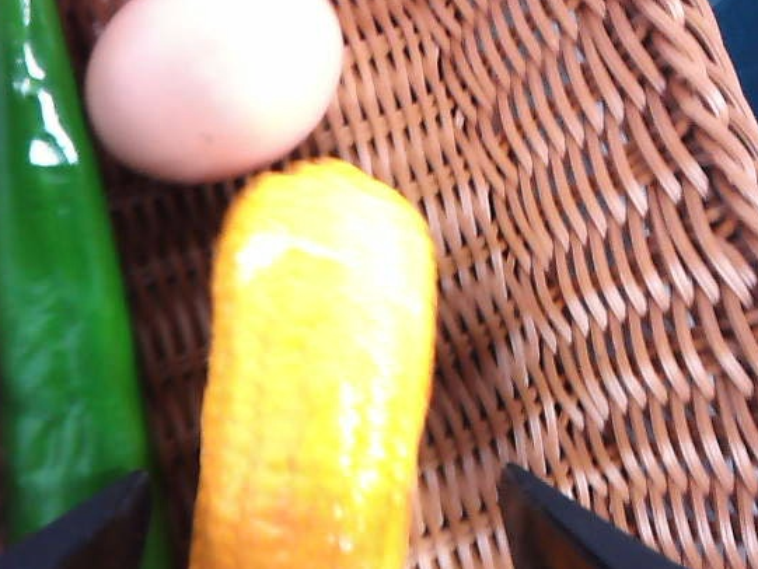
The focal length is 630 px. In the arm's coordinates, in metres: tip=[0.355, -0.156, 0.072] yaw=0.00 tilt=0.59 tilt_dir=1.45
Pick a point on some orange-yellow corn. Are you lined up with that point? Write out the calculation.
Orange-yellow corn: at (317, 416)
Spot straight below the gripper: (332, 484)
Offset right in the image ~ -0.003 m
Offset up in the image ~ 0.013 m
Image right, in the arm's axes = (cos(yaw), sin(yaw)) = (cos(0.00), sin(0.00)) = (1.000, 0.000)
Image up, in the arm's axes = (-sin(yaw), cos(yaw)) = (0.000, 1.000)
Move = offset right * image right + offset up * image up = -0.003 * (1.000, 0.000) + 0.013 * (0.000, 1.000) = (-0.003, 0.013) m
Goal = tip + move = (0.355, -0.156) + (-0.003, 0.013) = (0.352, -0.143) m
Length of the move = sqrt((-0.003)**2 + 0.013**2) = 0.013 m
Lined up (within 0.02 m)? 0.013 < 0.02, so yes
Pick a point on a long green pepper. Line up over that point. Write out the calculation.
Long green pepper: at (58, 304)
Spot straight below the gripper: (332, 484)
Offset right in the image ~ -0.056 m
Offset up in the image ~ 0.037 m
Image right, in the arm's axes = (cos(yaw), sin(yaw)) = (cos(0.00), sin(0.00)) = (1.000, 0.000)
Image up, in the arm's axes = (-sin(yaw), cos(yaw)) = (0.000, 1.000)
Move = offset right * image right + offset up * image up = -0.056 * (1.000, 0.000) + 0.037 * (0.000, 1.000) = (-0.056, 0.037) m
Goal = tip + move = (0.355, -0.156) + (-0.056, 0.037) = (0.299, -0.119) m
Length of the move = sqrt((-0.056)**2 + 0.037**2) = 0.067 m
Lined up before the move (within 0.02 m)? 0.067 >= 0.02, so no
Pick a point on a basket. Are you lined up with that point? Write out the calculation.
Basket: at (597, 275)
Spot straight below the gripper: (332, 484)
Offset right in the image ~ 0.069 m
Offset up in the image ~ 0.050 m
Image right, in the arm's axes = (cos(yaw), sin(yaw)) = (cos(0.00), sin(0.00)) = (1.000, 0.000)
Image up, in the arm's axes = (-sin(yaw), cos(yaw)) = (0.000, 1.000)
Move = offset right * image right + offset up * image up = 0.069 * (1.000, 0.000) + 0.050 * (0.000, 1.000) = (0.069, 0.050) m
Goal = tip + move = (0.355, -0.156) + (0.069, 0.050) = (0.424, -0.106) m
Length of the move = sqrt(0.069**2 + 0.050**2) = 0.085 m
Lined up (within 0.02 m)? 0.085 >= 0.02, so no
